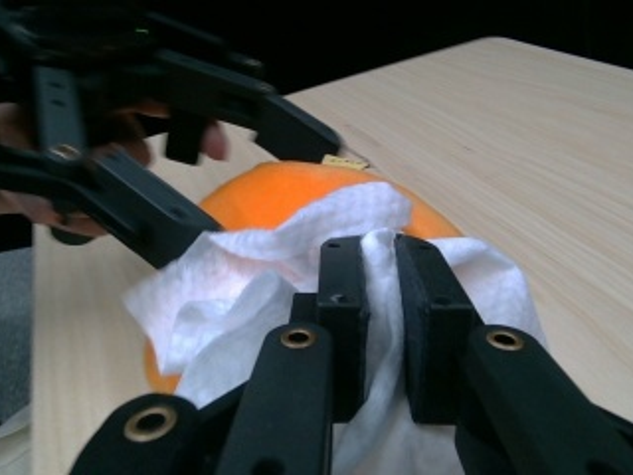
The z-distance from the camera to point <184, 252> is 3.9 in.
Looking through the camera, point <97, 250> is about 12.6 in away.
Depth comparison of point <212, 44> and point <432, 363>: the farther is point <212, 44>.
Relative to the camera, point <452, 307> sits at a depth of 2.7 in.
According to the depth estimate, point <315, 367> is 2.4 in from the camera.
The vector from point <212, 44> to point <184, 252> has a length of 5.2 in.
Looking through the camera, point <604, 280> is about 9.3 in away.
